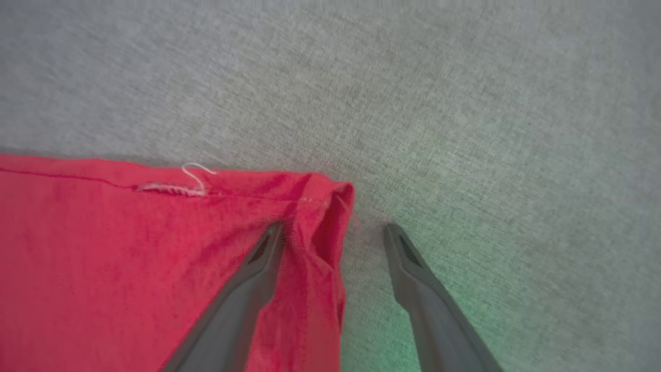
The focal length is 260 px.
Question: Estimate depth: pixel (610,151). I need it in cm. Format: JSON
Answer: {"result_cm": 9.3}

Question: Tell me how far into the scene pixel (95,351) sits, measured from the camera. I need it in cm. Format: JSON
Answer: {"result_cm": 9.4}

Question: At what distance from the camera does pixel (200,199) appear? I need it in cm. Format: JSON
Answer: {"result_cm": 9.8}

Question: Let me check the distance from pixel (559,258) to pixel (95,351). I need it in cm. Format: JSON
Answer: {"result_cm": 17.8}

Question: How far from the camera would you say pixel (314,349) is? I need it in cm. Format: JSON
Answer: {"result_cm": 9.4}

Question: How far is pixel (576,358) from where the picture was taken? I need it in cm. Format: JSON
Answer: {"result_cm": 8.7}

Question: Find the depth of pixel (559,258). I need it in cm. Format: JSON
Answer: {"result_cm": 9.0}

